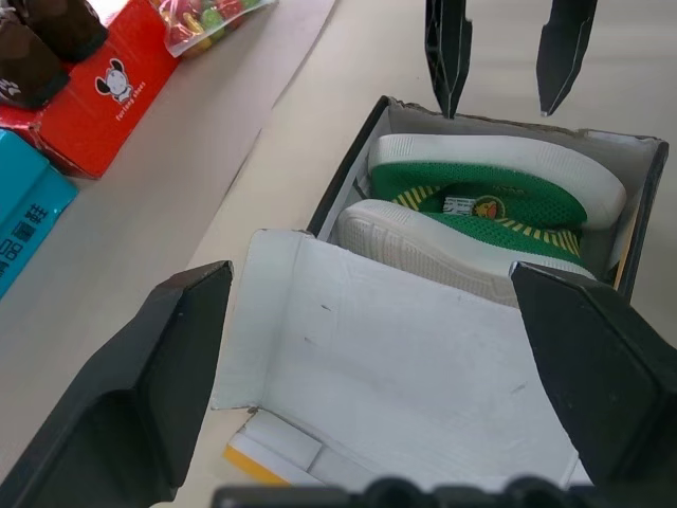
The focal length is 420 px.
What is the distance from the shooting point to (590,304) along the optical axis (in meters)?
0.072

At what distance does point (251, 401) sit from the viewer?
236mm

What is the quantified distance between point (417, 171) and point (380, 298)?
8.2cm

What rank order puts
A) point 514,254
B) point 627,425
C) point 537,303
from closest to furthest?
point 627,425 → point 537,303 → point 514,254

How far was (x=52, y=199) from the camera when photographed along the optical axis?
1.391ft

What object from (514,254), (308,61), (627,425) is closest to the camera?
(627,425)

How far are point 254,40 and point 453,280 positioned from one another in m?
0.372

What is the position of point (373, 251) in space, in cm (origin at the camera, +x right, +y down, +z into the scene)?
(1.8, -0.2, 21.6)

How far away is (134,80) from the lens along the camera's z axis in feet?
1.510

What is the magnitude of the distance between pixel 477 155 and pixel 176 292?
0.616 feet

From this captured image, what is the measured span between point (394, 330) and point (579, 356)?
125 mm

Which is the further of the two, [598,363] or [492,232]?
[492,232]

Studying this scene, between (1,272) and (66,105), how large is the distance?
0.175 m

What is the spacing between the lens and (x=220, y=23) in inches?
18.33

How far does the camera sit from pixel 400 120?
26.3cm

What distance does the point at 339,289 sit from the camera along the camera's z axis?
20.6 cm

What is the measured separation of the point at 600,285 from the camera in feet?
0.256

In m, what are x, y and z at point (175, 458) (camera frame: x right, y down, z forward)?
(-0.026, 0.033, 0.067)

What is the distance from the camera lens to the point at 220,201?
1.152 feet

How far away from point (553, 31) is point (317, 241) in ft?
0.472

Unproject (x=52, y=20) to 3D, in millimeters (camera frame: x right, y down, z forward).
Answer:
(-265, -218, 382)

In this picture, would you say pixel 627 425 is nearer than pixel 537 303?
Yes

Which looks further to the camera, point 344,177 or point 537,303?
point 344,177
